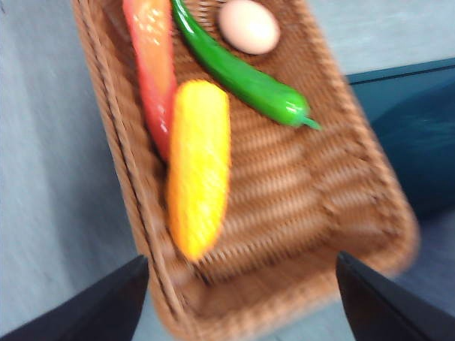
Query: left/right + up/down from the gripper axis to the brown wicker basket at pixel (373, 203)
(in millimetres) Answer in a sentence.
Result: To center the brown wicker basket at pixel (373, 203) on the tool axis, the gripper moves 105 millimetres to the right and 44 millimetres down.
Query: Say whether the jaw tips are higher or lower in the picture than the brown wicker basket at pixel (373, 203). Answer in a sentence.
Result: The jaw tips are lower in the picture.
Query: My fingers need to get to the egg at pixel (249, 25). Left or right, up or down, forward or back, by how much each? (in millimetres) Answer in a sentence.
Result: For the jaws to reach the egg at pixel (249, 25), they need to travel 5 millimetres to the right, 95 millimetres up and 249 millimetres forward.
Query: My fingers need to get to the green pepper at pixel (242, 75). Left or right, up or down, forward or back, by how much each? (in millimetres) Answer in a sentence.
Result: For the jaws to reach the green pepper at pixel (242, 75), they need to travel 2 millimetres to the left, 52 millimetres up and 221 millimetres forward.
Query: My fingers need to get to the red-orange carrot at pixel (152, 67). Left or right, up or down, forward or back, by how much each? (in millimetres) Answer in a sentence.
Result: For the jaws to reach the red-orange carrot at pixel (152, 67), they need to travel 76 millimetres to the left, 59 millimetres up and 191 millimetres forward.
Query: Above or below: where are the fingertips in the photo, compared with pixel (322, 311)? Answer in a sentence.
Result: In the photo, the fingertips are above pixel (322, 311).
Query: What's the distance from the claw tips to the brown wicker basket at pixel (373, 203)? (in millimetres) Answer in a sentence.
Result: The gap between the jaw tips and the brown wicker basket at pixel (373, 203) is about 188 millimetres.
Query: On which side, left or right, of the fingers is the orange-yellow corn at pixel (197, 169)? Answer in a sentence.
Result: In the photo, the orange-yellow corn at pixel (197, 169) is found to the left of the gripper.
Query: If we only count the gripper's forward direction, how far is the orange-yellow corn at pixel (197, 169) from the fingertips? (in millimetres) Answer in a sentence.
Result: The approach-axis offset between the TCP and the orange-yellow corn at pixel (197, 169) is 136 millimetres.
